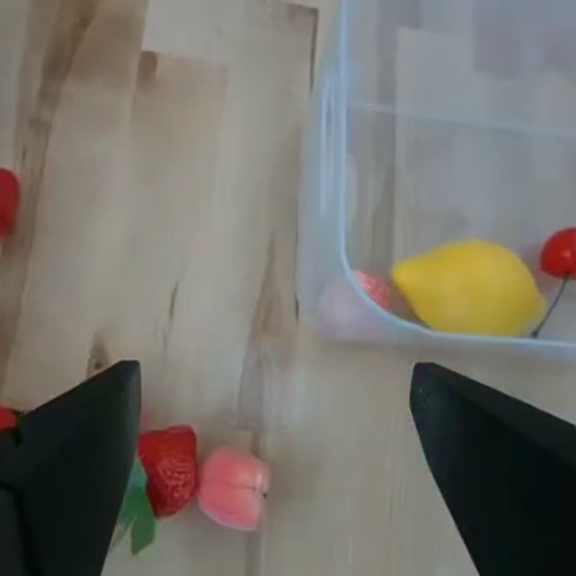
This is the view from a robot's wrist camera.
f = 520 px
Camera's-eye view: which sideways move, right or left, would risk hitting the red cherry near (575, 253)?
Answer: right
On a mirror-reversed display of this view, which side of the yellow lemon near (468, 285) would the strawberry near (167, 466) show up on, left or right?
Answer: right
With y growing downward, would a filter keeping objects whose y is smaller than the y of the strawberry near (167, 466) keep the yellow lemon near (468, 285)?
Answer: yes
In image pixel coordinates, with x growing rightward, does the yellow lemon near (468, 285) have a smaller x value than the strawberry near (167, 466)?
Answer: no
